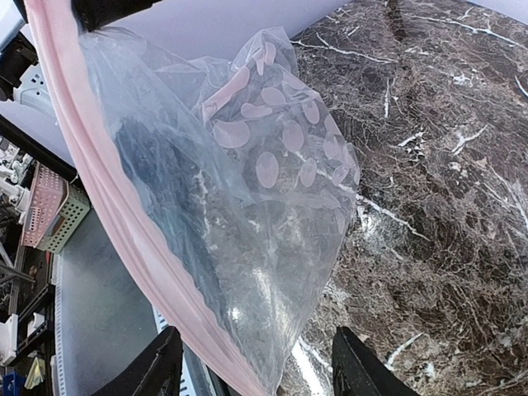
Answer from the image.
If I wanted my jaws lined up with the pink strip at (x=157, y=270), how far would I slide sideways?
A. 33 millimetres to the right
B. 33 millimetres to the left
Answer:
B
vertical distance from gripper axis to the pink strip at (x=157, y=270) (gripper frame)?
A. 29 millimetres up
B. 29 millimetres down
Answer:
A
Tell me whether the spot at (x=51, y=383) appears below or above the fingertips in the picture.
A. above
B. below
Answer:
B
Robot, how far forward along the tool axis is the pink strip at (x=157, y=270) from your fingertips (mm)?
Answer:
5 millimetres.
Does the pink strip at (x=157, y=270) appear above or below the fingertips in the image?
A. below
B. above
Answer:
B
